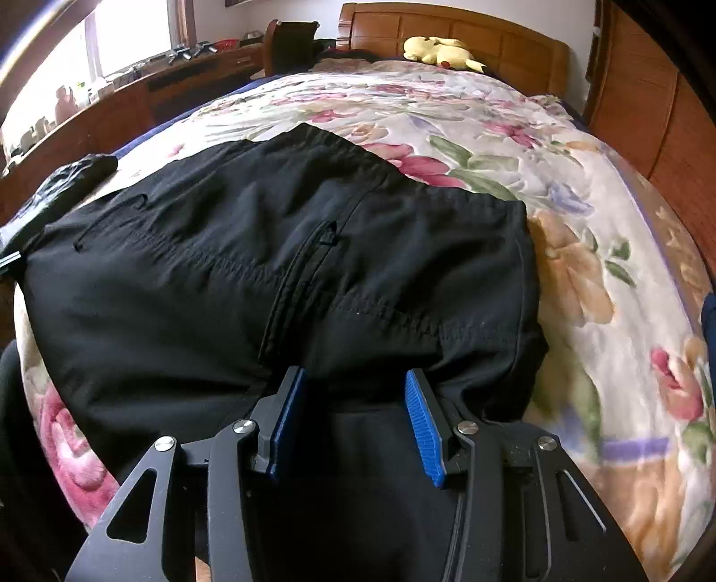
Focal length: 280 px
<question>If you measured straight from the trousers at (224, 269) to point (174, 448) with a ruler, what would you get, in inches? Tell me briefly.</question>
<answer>The 3D distance between the trousers at (224, 269) and point (174, 448) comes to 4.9 in.</answer>
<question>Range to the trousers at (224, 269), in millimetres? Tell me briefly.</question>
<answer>From where the picture was taken, the trousers at (224, 269) is about 161 mm away.</answer>
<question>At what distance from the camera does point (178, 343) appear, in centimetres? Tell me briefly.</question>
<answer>Relative to the camera, point (178, 343) sits at a depth of 14.1 cm.</answer>
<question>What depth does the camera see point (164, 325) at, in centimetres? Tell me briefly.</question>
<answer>Point (164, 325) sits 14.5 cm from the camera.</answer>
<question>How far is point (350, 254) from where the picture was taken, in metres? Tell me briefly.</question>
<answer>Point (350, 254) appears at a camera distance of 0.166 m.</answer>
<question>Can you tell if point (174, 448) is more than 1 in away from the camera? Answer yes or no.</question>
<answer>Yes.</answer>
